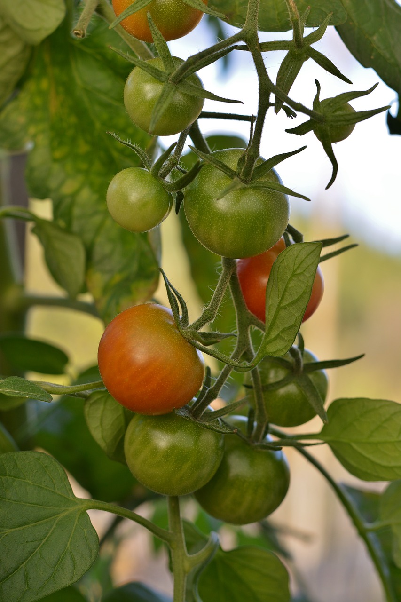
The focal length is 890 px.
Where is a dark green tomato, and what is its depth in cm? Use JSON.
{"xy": [246, 481], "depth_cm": 32.2}
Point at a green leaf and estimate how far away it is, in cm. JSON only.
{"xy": [287, 297], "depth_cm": 27.8}
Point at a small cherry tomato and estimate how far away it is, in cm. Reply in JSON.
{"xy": [149, 361], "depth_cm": 28.7}
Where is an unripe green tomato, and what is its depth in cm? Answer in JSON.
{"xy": [234, 211], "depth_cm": 26.6}
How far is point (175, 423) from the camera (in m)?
0.301
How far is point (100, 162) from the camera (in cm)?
42.8
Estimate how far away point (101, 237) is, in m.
0.431
